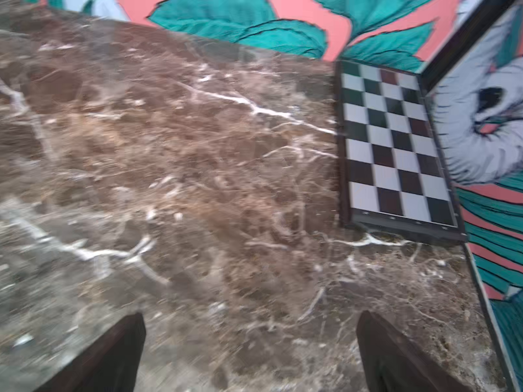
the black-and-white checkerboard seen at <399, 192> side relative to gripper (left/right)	Right.
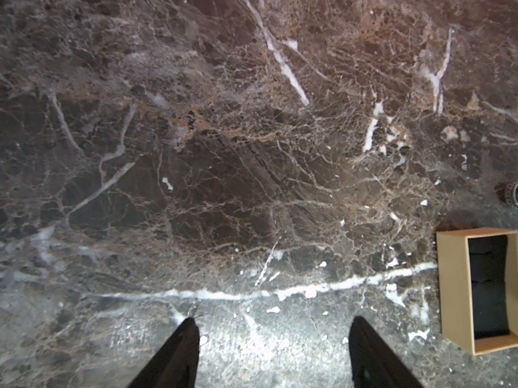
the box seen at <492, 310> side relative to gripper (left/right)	Right.
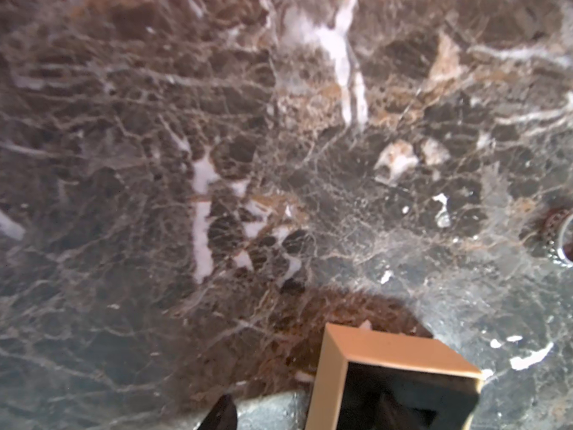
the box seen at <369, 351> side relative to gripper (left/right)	Right.
